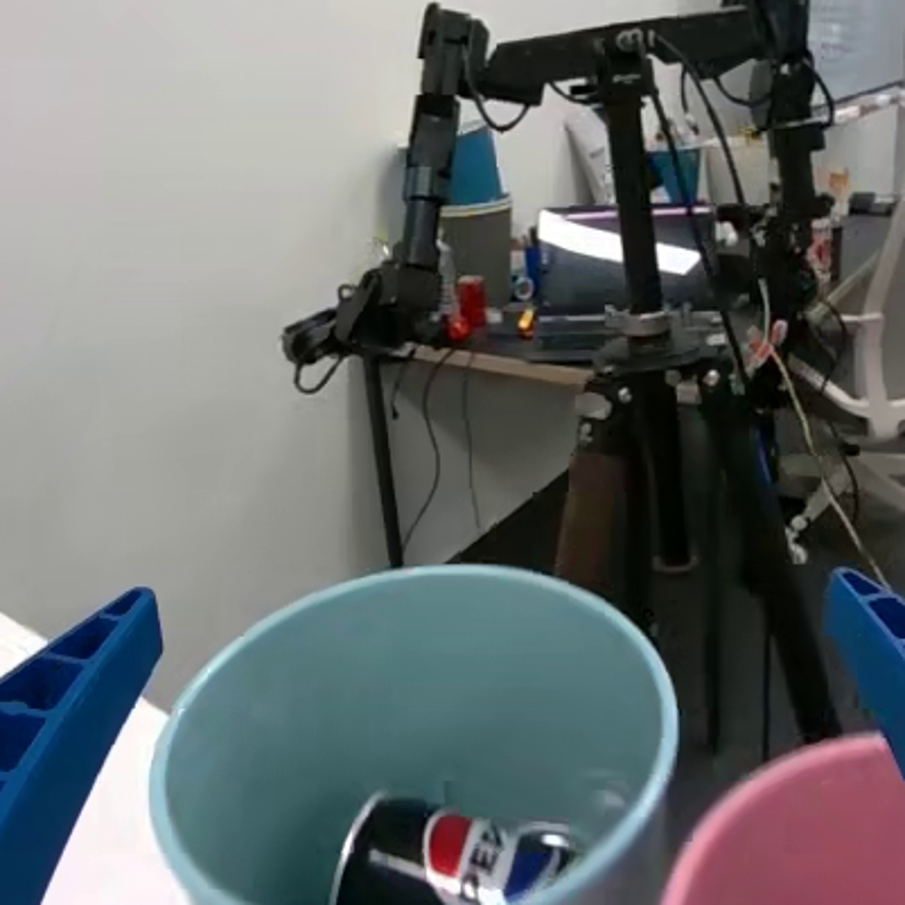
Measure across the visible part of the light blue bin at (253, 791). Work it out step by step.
Actual size ≈ 14.4 cm
Edge pixels: (154, 818), (662, 818)
Size in the image = 662 − 154 = 508 px
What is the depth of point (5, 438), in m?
1.31
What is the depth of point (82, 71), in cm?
134.5
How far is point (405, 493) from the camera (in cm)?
207.7
